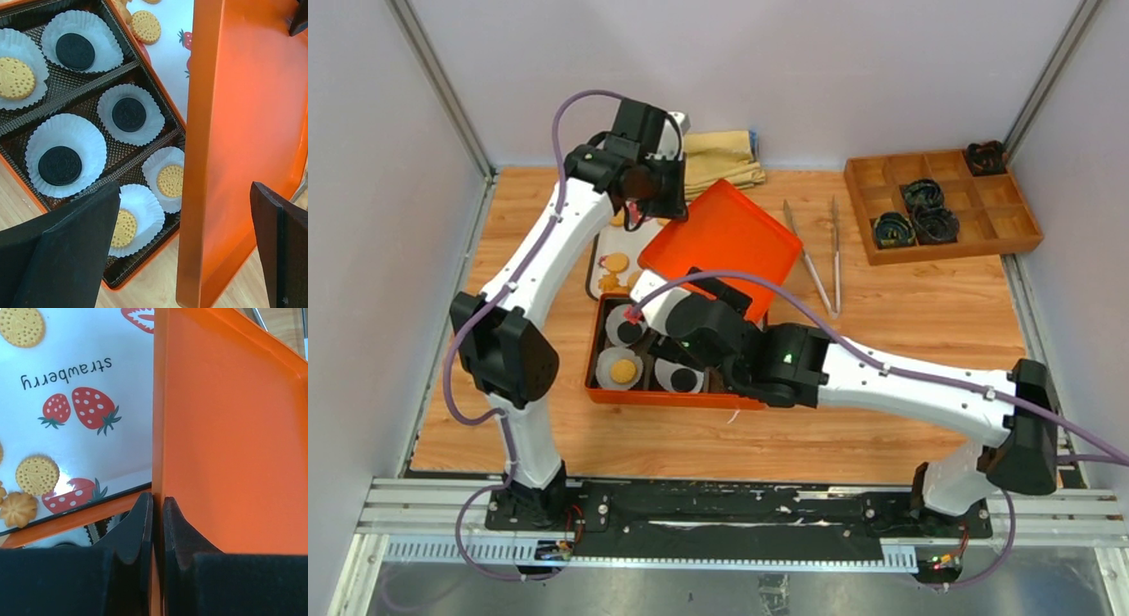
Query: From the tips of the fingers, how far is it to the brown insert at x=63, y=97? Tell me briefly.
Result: I estimate 8.8 inches.
